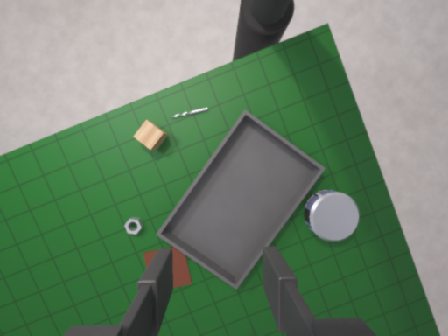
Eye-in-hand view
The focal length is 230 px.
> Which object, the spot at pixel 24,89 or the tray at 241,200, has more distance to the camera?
spot at pixel 24,89
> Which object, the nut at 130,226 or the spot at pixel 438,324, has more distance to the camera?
spot at pixel 438,324
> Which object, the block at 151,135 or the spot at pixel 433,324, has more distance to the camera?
spot at pixel 433,324
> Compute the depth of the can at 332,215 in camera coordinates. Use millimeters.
385
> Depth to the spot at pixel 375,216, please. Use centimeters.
42.3
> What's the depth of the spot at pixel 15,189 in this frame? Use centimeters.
40.7
